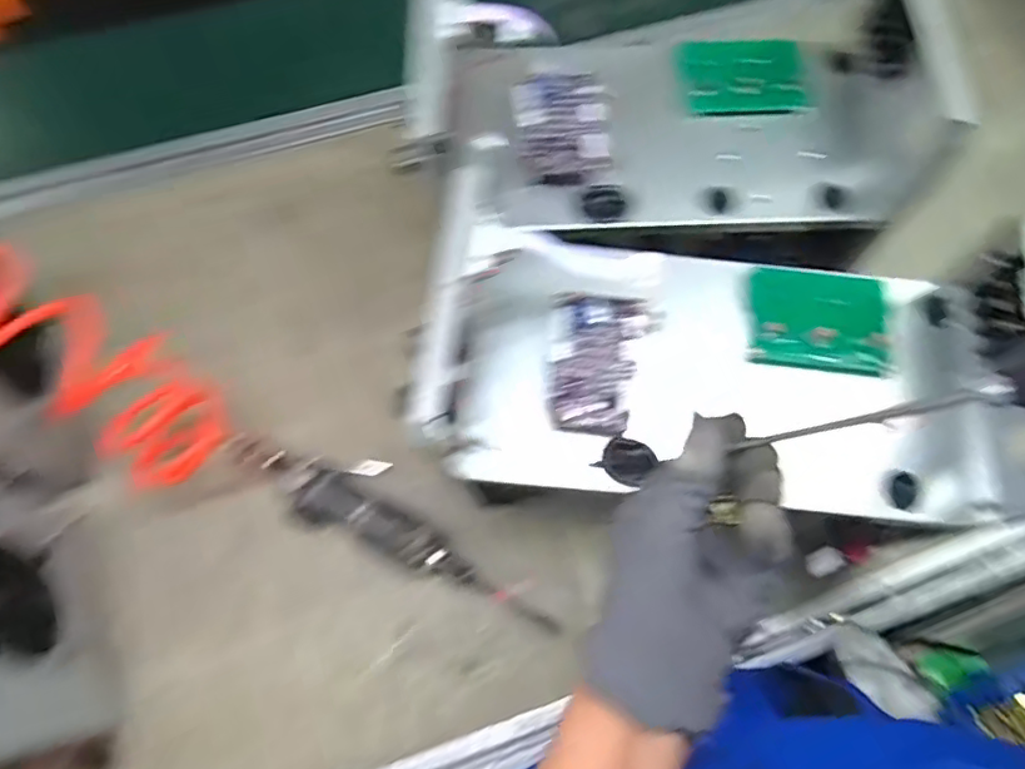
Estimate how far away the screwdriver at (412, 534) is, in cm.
59.4
